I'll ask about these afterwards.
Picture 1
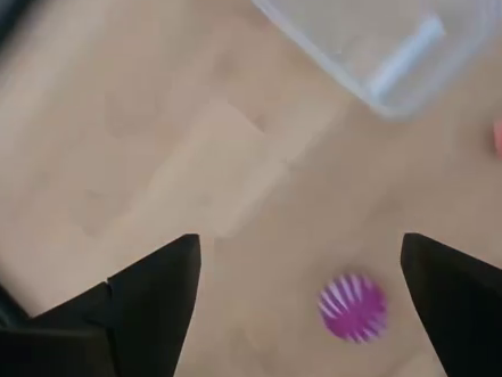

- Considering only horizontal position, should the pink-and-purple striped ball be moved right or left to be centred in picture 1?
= left
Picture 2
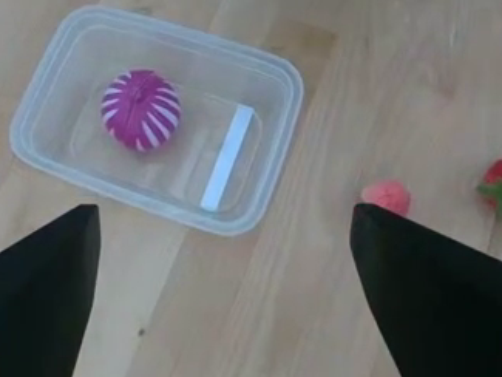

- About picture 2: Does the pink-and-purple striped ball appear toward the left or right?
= left
